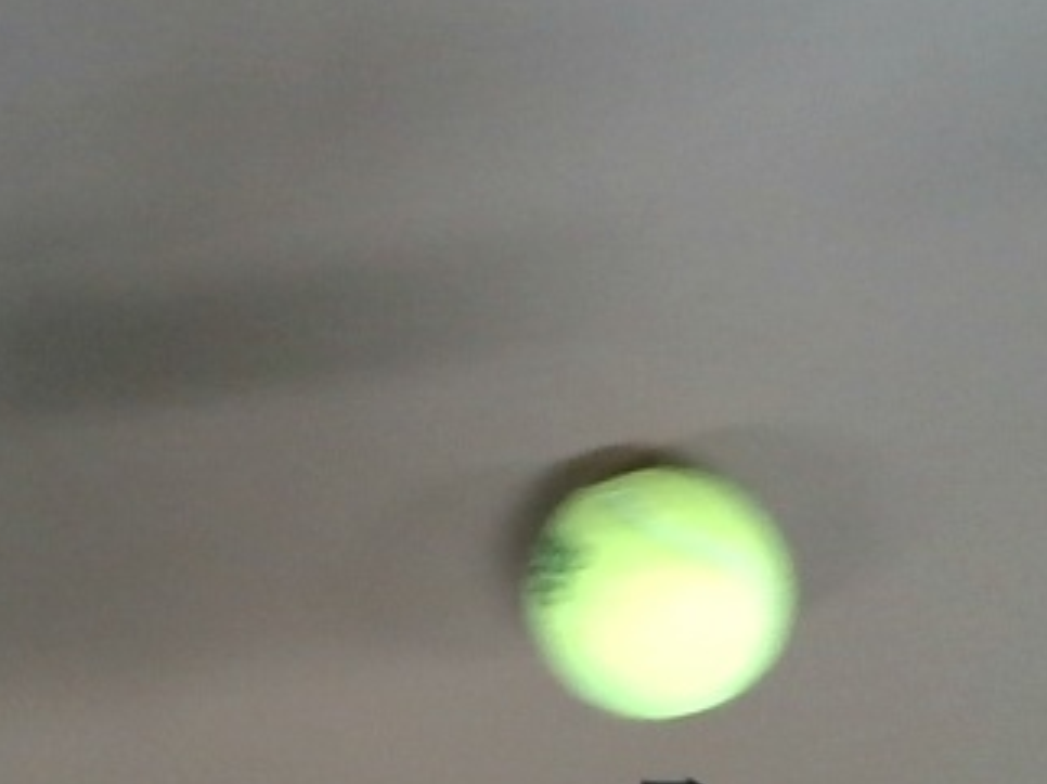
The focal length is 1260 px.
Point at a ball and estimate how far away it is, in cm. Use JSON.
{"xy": [658, 570], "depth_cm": 33.2}
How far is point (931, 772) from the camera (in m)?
0.421
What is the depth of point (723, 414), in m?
0.372
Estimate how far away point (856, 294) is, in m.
0.355
